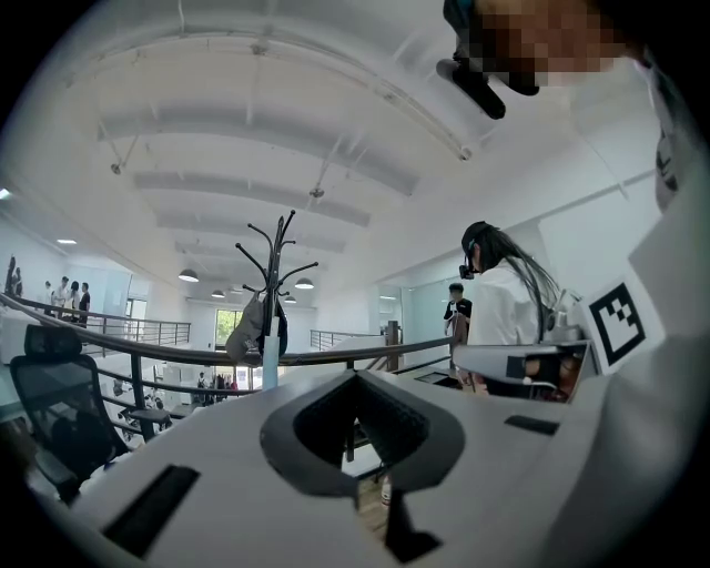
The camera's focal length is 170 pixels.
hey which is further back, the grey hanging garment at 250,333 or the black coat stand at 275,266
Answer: black coat stand
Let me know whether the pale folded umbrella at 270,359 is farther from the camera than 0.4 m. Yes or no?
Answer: Yes
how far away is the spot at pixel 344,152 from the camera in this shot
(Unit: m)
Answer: 2.18
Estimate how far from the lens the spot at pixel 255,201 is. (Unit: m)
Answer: 3.10
